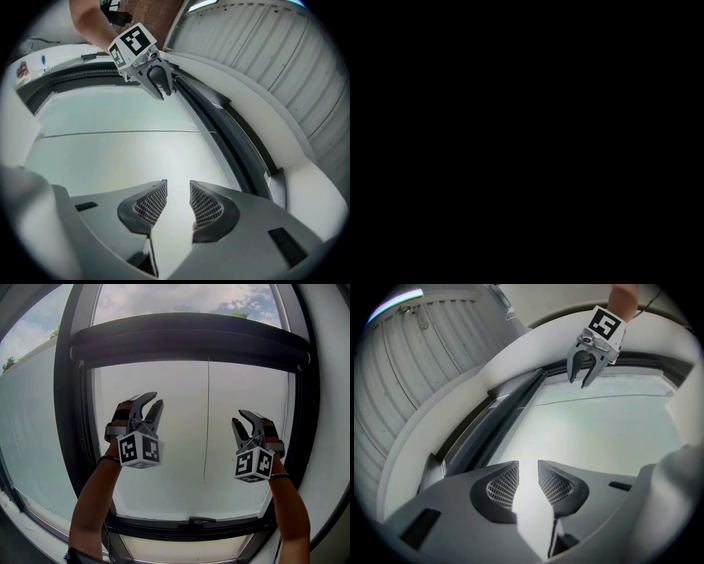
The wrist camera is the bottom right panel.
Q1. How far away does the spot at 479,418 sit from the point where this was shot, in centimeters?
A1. 75.6 centimeters

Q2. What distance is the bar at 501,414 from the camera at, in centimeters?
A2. 22.5 centimeters

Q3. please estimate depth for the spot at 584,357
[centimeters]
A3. 16.6 centimeters

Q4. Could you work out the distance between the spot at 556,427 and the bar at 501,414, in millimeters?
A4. 161 millimeters

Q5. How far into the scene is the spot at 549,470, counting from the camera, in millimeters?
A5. 89 millimeters

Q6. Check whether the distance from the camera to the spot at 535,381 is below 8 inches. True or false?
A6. False

